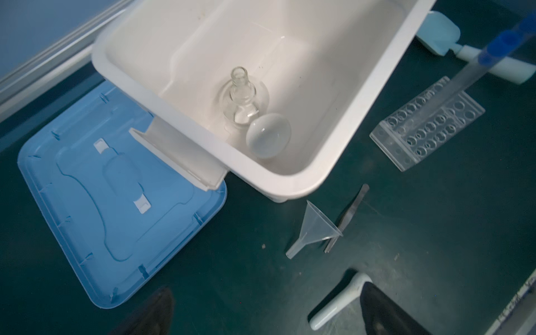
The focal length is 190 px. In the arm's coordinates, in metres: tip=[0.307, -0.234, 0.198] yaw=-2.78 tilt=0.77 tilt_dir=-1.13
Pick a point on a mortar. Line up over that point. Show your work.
Mortar: at (268, 135)
Spot straight below the gripper: (272, 256)
Error right in the picture ~ -0.002 m
Error up in the picture ~ 0.152 m
Picture right, in the arm's axes = (cos(yaw), sin(yaw)) = (cos(-2.78), sin(-2.78)) = (-0.935, -0.354)
Picture up, in the arm's axes = (-sin(yaw), cos(yaw)) = (0.354, -0.935)
Move = error right * picture right + error up * picture up = -0.002 * (-0.935, -0.354) + 0.152 * (0.354, -0.935) = (0.056, -0.141) m
Target = tip + move = (0.307, -0.234) + (0.056, -0.141) = (0.363, -0.375) m
Distance to move = sqrt(0.056**2 + (-0.141)**2) = 0.152 m
Already lined up (within 0.02 m)? 0.152 >= 0.02, so no
